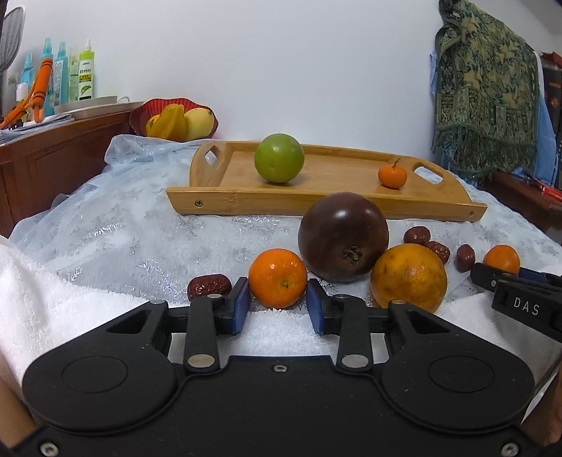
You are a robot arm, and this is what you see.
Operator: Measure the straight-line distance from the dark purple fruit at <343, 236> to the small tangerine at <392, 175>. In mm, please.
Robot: 205 mm
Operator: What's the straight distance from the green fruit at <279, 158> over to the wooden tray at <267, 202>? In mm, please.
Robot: 67 mm
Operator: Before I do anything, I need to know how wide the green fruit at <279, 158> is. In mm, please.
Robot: 59 mm
